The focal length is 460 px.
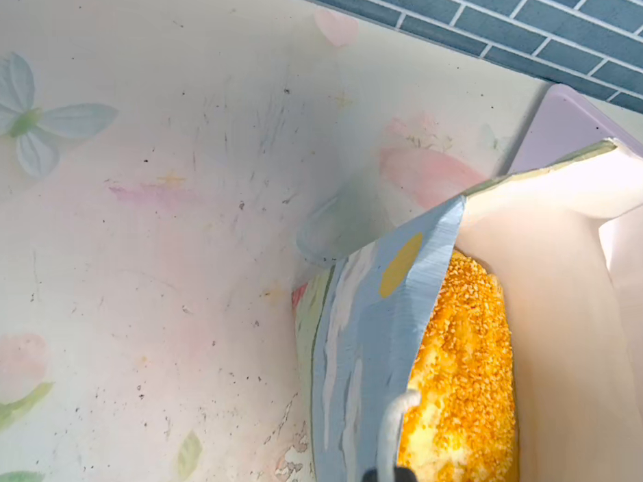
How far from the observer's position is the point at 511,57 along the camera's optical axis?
1.939 ft

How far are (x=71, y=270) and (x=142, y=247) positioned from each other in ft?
0.175

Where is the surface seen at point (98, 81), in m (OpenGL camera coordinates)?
(-0.209, 0.143, -0.472)

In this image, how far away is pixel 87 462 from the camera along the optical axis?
0.373 meters

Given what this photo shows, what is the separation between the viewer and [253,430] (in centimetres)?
39.8

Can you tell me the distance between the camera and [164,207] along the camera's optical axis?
0.441 m

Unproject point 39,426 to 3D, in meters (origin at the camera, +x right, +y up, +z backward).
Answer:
(-0.201, -0.125, -0.375)

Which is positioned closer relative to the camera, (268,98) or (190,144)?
(190,144)

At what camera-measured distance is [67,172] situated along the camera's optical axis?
1.434 feet

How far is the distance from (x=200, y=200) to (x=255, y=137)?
0.277 ft

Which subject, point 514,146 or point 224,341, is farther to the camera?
point 514,146

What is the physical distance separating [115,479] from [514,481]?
11.37 inches

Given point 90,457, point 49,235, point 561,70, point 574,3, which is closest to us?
point 90,457

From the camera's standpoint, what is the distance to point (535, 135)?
1.771ft

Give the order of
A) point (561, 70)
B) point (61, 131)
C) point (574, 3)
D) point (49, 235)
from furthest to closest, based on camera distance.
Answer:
point (561, 70), point (574, 3), point (61, 131), point (49, 235)

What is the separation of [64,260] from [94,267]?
0.91 inches

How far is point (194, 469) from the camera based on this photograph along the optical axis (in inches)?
15.06

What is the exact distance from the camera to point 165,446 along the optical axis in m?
0.384

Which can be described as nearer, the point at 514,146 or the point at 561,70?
the point at 514,146

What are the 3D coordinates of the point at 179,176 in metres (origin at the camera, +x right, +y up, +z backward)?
(-0.129, 0.057, -0.454)

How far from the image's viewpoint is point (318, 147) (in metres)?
0.494

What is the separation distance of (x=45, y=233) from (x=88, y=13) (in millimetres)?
221

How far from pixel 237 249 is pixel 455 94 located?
317 mm
